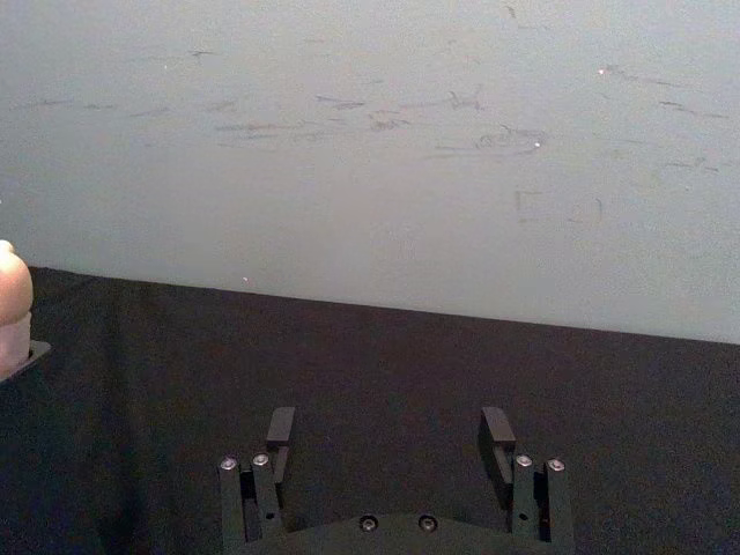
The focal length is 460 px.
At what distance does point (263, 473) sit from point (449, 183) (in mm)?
294

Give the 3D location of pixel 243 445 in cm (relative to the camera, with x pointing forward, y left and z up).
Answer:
(27.6, 7.5, -10.2)

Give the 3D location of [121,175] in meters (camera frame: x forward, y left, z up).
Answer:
(0.444, 0.241, 0.101)

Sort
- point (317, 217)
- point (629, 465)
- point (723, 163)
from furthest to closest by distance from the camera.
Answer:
point (317, 217), point (723, 163), point (629, 465)

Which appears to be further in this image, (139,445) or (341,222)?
(341,222)

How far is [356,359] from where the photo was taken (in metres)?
0.353

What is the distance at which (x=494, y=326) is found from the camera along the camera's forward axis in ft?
1.286

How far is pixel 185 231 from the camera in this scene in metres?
0.454

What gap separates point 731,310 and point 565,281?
129 mm

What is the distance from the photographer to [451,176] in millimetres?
372

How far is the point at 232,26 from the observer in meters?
0.363

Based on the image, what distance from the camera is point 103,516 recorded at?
233mm

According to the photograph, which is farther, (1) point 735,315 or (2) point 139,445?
(1) point 735,315

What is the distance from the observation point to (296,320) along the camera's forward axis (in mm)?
403

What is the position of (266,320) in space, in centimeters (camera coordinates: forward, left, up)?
(40.3, 8.9, -3.8)

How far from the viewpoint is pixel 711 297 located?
363 mm

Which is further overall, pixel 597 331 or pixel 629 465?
pixel 597 331

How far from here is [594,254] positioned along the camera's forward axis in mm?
370

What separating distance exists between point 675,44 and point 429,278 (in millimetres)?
244

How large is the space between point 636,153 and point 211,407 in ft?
1.161

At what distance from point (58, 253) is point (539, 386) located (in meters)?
0.512

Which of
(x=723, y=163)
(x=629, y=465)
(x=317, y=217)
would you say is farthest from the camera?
(x=317, y=217)

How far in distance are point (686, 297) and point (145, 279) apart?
516 mm
